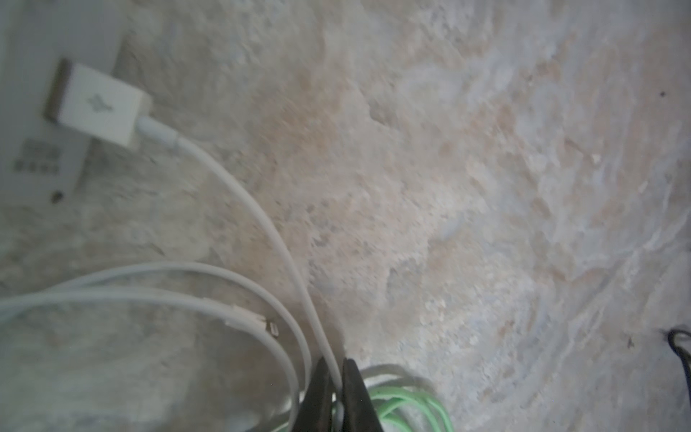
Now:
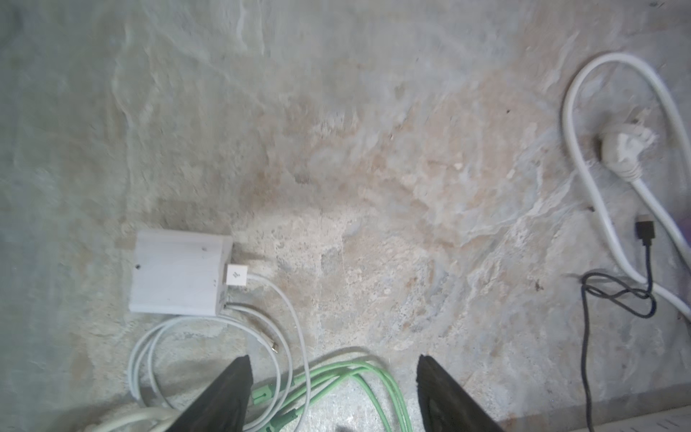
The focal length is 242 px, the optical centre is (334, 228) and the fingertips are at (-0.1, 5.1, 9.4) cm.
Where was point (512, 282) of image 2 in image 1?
[609, 335]
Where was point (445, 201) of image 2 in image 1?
[570, 209]
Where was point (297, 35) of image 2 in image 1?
out of view
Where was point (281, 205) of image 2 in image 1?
[335, 158]
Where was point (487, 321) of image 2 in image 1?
[574, 386]
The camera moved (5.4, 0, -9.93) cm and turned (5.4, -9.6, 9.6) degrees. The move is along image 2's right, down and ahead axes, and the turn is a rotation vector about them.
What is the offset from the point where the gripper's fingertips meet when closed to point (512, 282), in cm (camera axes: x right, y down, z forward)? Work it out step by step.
In image 1: (609, 335)
Lens distortion: small
Without the rotation = (609, 335) rotated by (-5.4, 9.6, -9.6) degrees = (766, 329)
Shift in x = 766 - 512 = 254 px
Pixels from centre = 766 - 334 = 432 px
Depth = (focal length * move right - pixels from centre * move ahead) / shift = (242 * 5.4 - 432 * (-9.93)) / 254 = (1306.8 - (-4289.76)) / 254 = 5596.56 / 254 = 22.0 cm
Right of the camera: about 16.3 cm
Down from the camera: about 4.5 cm
From the fingertips = (right, down, depth) - fingertips = (16.3, 4.5, 22.0) - (-0.1, 5.1, 9.4) = (16.4, -0.6, 12.6) cm
Would closing now pinch that exact spot? no
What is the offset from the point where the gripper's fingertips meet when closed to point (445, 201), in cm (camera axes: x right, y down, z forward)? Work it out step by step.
In image 1: (570, 209)
Lens distortion: small
Without the rotation = (570, 209) rotated by (-5.4, 9.6, -9.6) degrees = (655, 180)
Shift in x = 655 - 445 = 210 px
Pixels from centre = 655 - 334 = 321 px
Depth = (focal length * move right - pixels from centre * move ahead) / shift = (242 * 5.4 - 321 * (-9.93)) / 210 = (1306.8 - (-3187.53)) / 210 = 4494.33 / 210 = 21.4 cm
Right of the camera = (x - centre x) * depth / focal length = (445 - 334) * 21.4 / 242 = 9.8 cm
Down from the camera = (y - centre y) * depth / focal length = (201 - 228) * 21.4 / 242 = -2.4 cm
From the fingertips = (right, down, depth) - fingertips = (9.8, -2.4, 21.4) - (-0.1, 5.1, 9.4) = (9.9, -7.5, 12.0) cm
Would closing now pinch that exact spot? no
